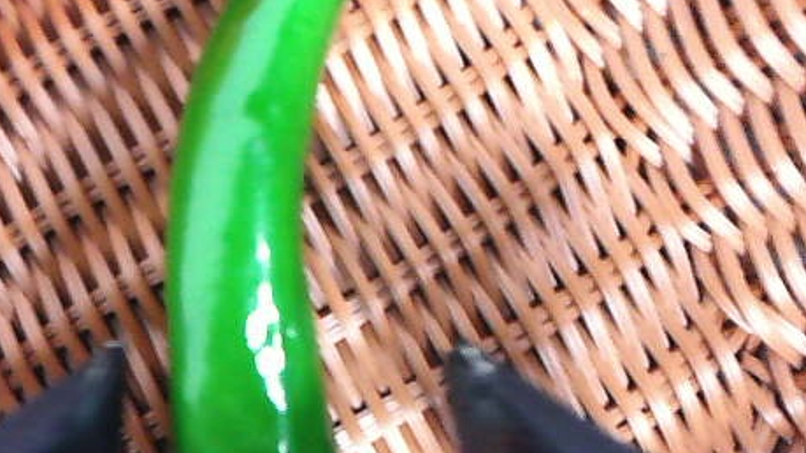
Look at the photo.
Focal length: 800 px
the move, not forward, that aims the claw at the pepper near (x=250, y=315)? Roughly is fine.
Answer:
left 6 millimetres and up 12 millimetres
At what distance from the camera does the pepper near (x=250, y=315) appear? Roughly is fine.
Answer:
~125 millimetres
